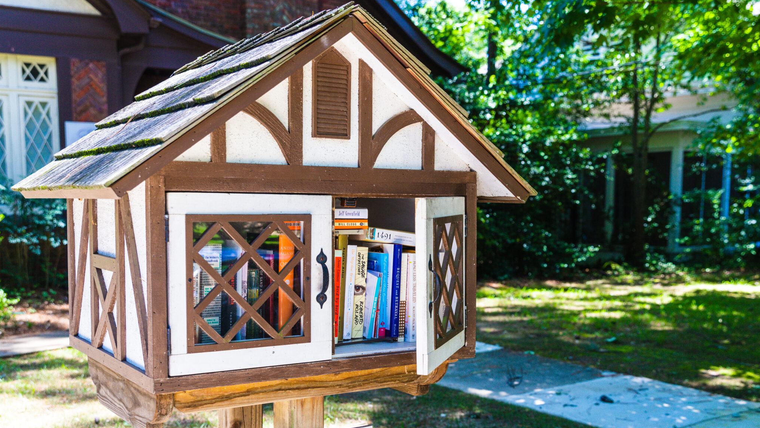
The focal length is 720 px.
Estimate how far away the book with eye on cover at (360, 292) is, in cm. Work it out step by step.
Edge pixels: (362, 247), (356, 339)
True size ≈ 31.8 cm
Size in pixels = √((362 - 356)² + (339 - 247)²) = 92 px
Depth = focal length · true size / size in pixels = 720 · 31.8 / 92 = 248.9 cm
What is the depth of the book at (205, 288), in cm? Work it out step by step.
Edge pixels: (209, 240), (207, 344)
True size ≈ 30.1 cm
Size in pixels = √((209 - 207)² + (344 - 240)²) = 104 px
Depth = focal length · true size / size in pixels = 720 · 30.1 / 104 = 208.4 cm
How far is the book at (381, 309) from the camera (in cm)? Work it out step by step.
Edge pixels: (380, 252), (376, 338)
True size ≈ 29.9 cm
Size in pixels = √((380 - 376)² + (338 - 252)²) = 86 px
Depth = focal length · true size / size in pixels = 720 · 29.9 / 86 = 250.3 cm
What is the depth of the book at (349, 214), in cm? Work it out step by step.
Edge pixels: (334, 213), (368, 214)
True size ≈ 11.5 cm
Size in pixels = √((368 - 334)² + (214 - 213)²) = 34 px
Depth = focal length · true size / size in pixels = 720 · 11.5 / 34 = 243.5 cm
